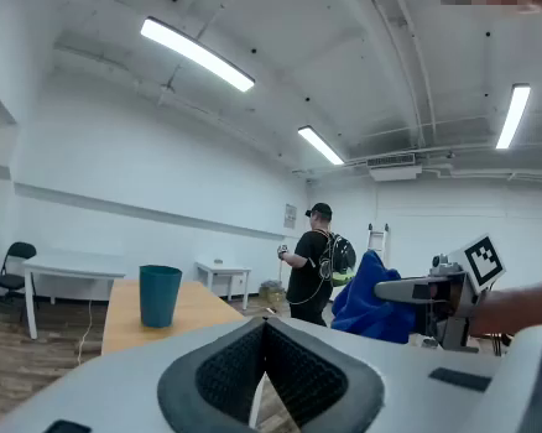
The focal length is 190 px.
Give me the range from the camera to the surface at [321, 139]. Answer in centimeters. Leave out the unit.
276
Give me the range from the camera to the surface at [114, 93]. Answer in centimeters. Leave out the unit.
204
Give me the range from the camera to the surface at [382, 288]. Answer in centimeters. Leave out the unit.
23
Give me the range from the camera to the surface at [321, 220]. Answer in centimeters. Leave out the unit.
192
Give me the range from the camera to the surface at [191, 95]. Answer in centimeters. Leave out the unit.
257
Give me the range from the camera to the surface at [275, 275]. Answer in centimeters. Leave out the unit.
446
